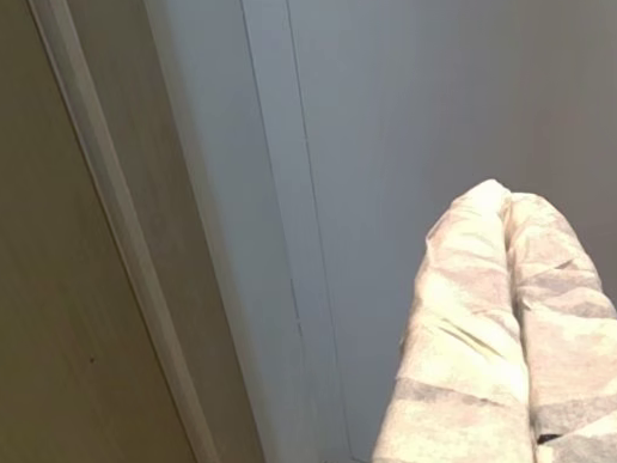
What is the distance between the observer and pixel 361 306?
947 millimetres

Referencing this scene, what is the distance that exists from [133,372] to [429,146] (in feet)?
1.14

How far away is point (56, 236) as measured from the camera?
2.070ft

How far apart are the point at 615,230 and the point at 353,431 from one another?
585 millimetres

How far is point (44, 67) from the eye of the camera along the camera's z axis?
0.58 meters

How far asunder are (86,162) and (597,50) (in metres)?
0.40

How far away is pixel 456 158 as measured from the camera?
731 millimetres

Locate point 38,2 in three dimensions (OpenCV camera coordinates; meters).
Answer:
(-0.174, -0.150, 0.558)

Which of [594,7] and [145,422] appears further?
[145,422]

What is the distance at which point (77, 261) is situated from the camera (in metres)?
0.66

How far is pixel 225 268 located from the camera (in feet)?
2.74

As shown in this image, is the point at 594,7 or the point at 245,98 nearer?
the point at 594,7

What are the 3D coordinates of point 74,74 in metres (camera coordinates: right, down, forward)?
(-0.162, -0.111, 0.594)

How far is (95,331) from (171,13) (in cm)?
27.2

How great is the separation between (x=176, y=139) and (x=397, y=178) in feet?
0.71

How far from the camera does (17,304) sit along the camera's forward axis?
61.6 cm

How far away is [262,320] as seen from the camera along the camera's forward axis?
0.94 metres

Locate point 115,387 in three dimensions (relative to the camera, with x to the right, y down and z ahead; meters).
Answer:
(-0.171, 0.141, 0.744)

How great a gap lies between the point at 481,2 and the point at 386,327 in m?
0.44

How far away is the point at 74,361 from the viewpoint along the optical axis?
686mm
